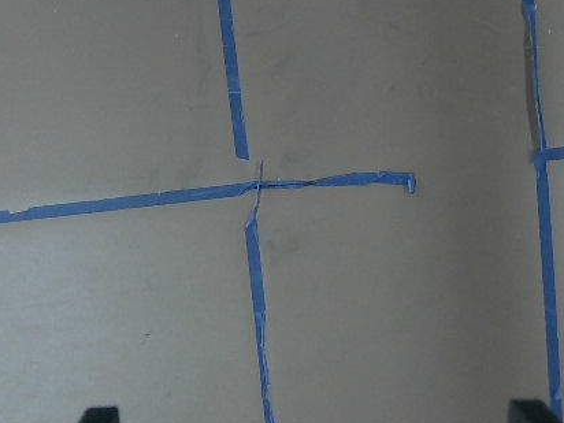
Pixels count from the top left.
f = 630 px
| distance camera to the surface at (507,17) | 498 millimeters. |
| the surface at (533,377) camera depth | 542 millimeters. |
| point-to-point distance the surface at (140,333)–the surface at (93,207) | 110 millimeters. |
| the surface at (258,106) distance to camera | 500 millimeters. |
